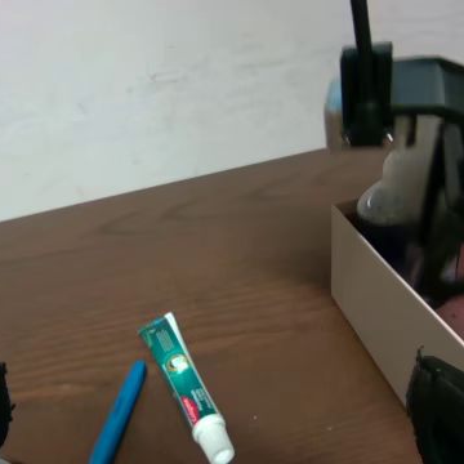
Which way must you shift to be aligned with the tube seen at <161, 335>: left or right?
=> Left!
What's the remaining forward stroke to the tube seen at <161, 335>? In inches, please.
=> Roughly 7.6 in ahead of the tips.
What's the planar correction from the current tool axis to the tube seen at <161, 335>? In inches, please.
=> Go 1.2 in to the left and 5.8 in down.
